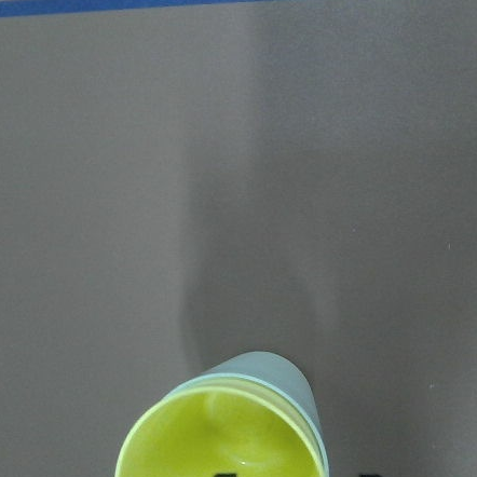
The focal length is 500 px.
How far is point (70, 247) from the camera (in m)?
0.30
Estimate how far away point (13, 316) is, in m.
0.30
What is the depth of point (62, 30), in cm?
30.0
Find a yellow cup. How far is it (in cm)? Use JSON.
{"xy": [219, 424], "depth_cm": 26.3}
